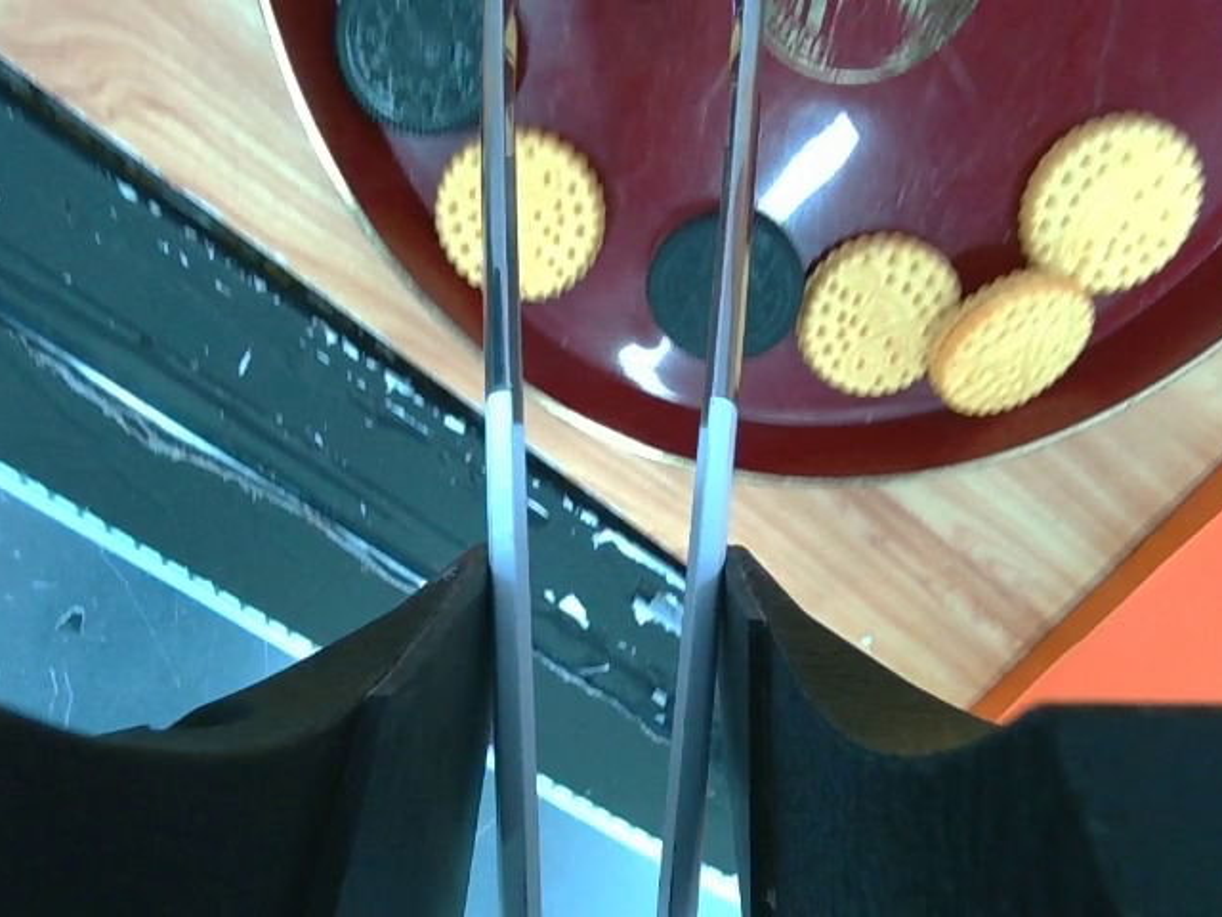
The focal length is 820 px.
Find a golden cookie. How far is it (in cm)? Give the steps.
Position in the image: (1114, 186)
Endpoints: (1039, 164), (1189, 236)
Size in the image = √((1189 - 1039)² + (236 - 164)²) = 166 px
Real size ≈ 4.9 cm
Distance = focal length · real size / size in the image = 820 · 4.9 / 166 = 24.2 cm
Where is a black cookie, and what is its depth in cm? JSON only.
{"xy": [682, 277], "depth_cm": 24.2}
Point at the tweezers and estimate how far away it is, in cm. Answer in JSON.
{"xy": [720, 419], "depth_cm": 13.2}
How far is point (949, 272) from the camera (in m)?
0.238
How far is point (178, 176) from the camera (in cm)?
24.4
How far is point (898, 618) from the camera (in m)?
0.316
